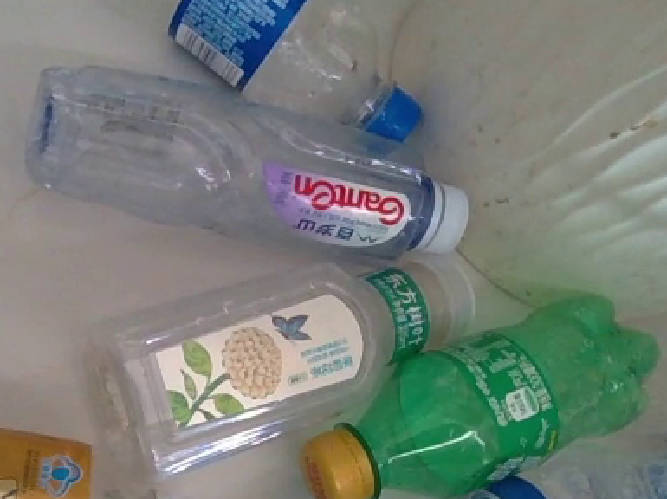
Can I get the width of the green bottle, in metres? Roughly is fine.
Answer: About 0.05 meters.
